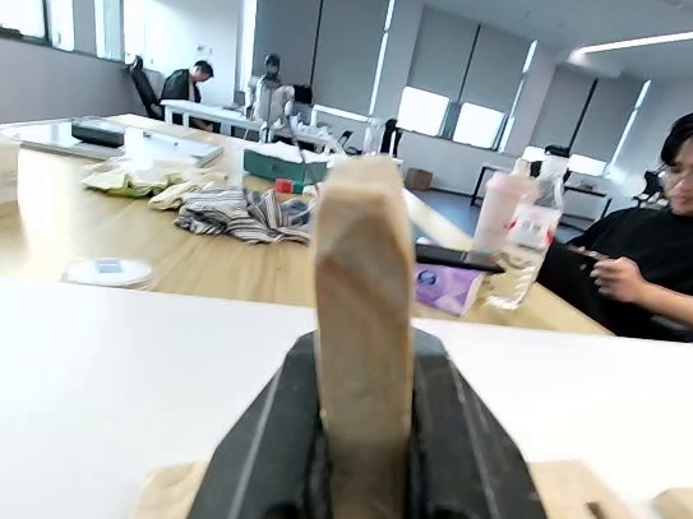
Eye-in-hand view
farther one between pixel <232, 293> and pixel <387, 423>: pixel <232, 293>
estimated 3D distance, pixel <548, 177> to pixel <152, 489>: 57.6cm
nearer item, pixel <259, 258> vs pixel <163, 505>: pixel <163, 505>
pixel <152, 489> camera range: 17.9cm
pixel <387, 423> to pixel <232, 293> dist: 39.3cm
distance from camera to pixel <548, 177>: 55.1cm
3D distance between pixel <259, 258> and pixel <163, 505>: 38.9cm
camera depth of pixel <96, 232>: 49.9cm
